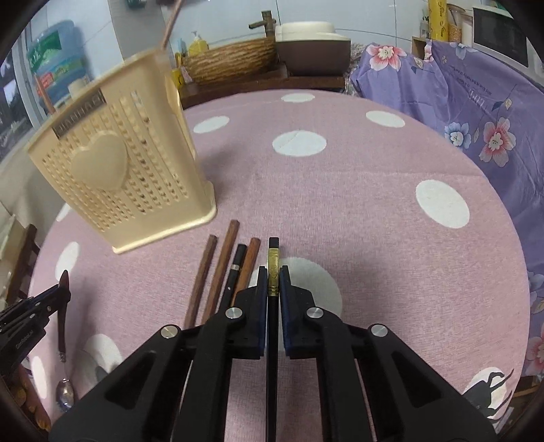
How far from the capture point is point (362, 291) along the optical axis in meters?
0.128

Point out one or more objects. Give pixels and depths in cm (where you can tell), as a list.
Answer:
- purple floral cloth (476, 112)
- gold band (273, 269)
- spoon (62, 326)
- wicker basket (231, 61): 52.6 cm

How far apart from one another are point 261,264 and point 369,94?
1.983ft

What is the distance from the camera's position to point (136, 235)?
0.175m

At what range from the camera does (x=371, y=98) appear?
49.3cm

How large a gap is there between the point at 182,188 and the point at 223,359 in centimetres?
14.0

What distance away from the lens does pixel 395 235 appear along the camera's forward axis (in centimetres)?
15.1

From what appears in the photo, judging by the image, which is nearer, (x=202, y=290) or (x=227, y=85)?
(x=202, y=290)

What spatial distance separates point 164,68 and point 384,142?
263 millimetres

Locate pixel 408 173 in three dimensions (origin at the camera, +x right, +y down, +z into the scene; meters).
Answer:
(0.153, -0.052, 0.195)

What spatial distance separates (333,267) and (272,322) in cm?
6.2

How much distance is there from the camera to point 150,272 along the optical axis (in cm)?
16.2

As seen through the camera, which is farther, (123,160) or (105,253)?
(105,253)

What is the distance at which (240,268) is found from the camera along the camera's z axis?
150mm

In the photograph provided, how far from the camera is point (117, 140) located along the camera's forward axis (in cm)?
10.5

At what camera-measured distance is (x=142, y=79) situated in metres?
0.085

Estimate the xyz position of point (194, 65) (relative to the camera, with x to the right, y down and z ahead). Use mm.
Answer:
(-270, -531, 541)

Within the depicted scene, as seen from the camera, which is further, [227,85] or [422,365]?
[227,85]
